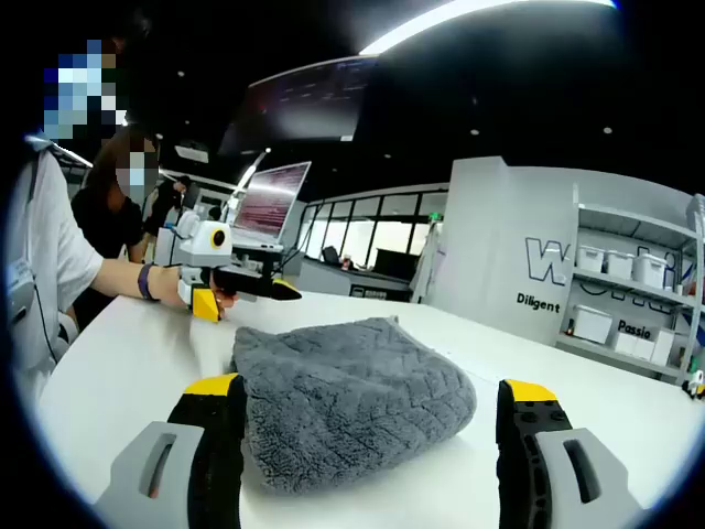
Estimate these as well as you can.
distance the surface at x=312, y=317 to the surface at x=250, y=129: 67 cm
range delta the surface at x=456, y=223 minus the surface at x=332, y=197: -332 cm
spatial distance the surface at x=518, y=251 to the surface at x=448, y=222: 99 cm
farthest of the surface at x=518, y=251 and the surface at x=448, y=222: the surface at x=448, y=222
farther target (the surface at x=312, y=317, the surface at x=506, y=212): the surface at x=506, y=212
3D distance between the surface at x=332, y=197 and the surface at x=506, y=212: 473 cm
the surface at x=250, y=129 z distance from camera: 62 cm
